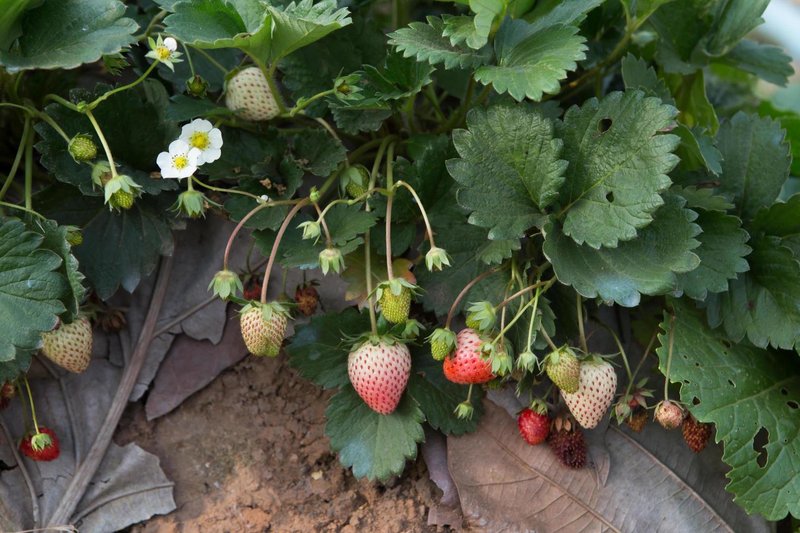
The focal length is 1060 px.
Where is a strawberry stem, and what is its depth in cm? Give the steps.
Position in the image: (277, 245)
Endpoints: (260, 302), (303, 198)
Size in pixels = sqrt((303 - 260)^2 + (302 - 198)^2) = 113 px
Physical size: about 5.6 cm
Depth = focal length * physical size / size in pixels = 1060 * 5.6 / 113 = 52.5 cm
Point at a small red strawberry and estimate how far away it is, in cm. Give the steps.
Position in the image: (380, 374)
Endpoints: (379, 342), (382, 414)
Size in pixels = sqrt((382 - 379)^2 + (414 - 342)^2) = 72 px
Physical size: about 3.5 cm
Depth = focal length * physical size / size in pixels = 1060 * 3.5 / 72 = 51.5 cm
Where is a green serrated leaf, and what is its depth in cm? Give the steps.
Position in the image: (615, 166)
Endpoints: (593, 246), (634, 91)
Size in pixels = sqrt((634 - 593)^2 + (246 - 91)^2) = 160 px
Physical size: about 7.6 cm
Depth = focal length * physical size / size in pixels = 1060 * 7.6 / 160 = 50.4 cm
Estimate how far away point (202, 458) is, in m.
0.561
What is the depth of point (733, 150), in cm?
56.4
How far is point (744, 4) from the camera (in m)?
0.575
